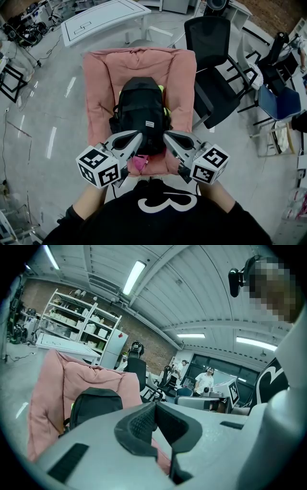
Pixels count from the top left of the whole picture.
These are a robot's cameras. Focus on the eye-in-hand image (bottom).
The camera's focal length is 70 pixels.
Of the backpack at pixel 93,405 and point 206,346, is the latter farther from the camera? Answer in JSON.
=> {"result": true}
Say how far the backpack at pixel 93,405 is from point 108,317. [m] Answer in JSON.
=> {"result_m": 3.220}
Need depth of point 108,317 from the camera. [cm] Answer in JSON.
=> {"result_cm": 216.3}
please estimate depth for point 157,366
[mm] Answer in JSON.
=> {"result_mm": 4443}
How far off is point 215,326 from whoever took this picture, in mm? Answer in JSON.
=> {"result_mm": 1583}
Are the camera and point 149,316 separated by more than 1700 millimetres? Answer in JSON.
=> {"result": true}
